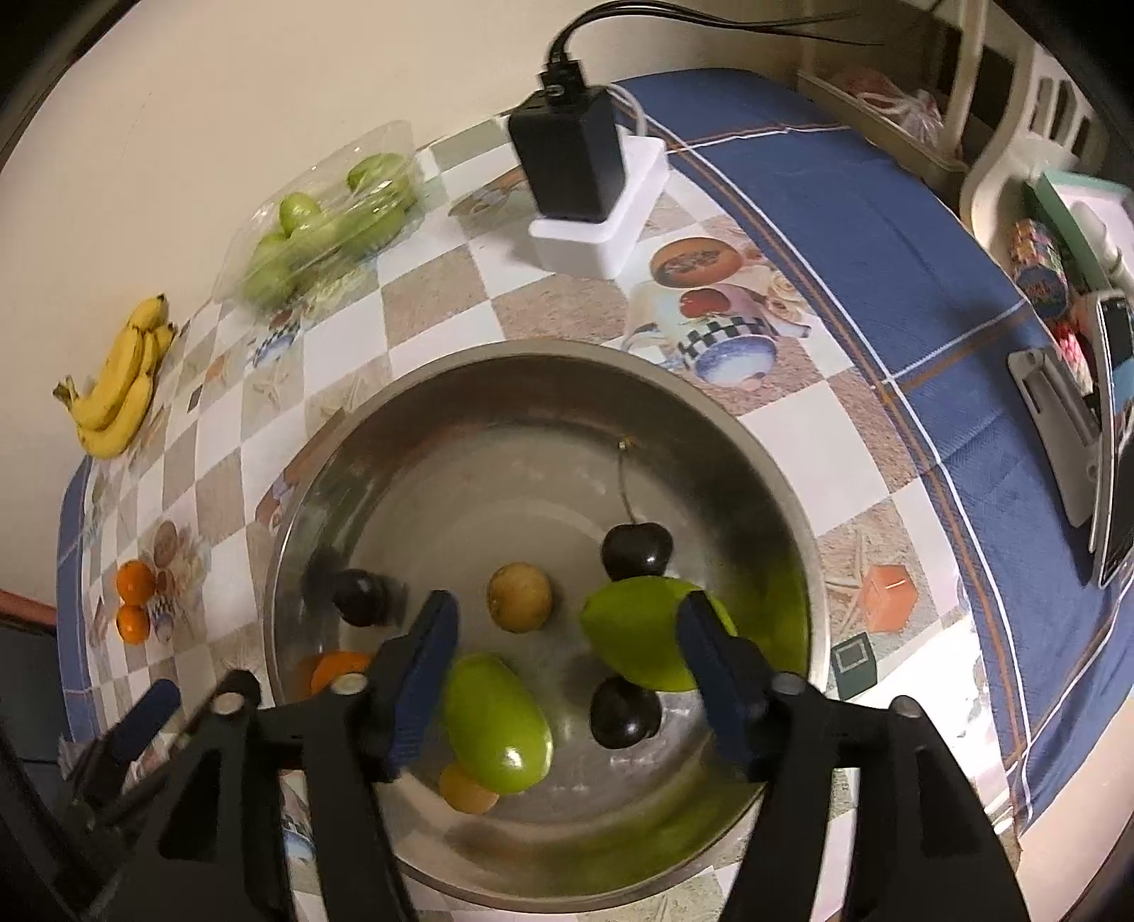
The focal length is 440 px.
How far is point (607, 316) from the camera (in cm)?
20.9
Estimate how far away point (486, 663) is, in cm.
15.2
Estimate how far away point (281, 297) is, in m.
0.264
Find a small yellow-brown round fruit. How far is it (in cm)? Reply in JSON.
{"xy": [519, 598], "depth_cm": 15.4}
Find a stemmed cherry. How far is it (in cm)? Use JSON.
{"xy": [636, 550], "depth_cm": 15.4}
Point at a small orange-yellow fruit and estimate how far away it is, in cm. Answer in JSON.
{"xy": [467, 790], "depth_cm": 13.8}
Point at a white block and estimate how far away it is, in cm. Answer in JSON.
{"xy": [581, 246], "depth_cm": 19.7}
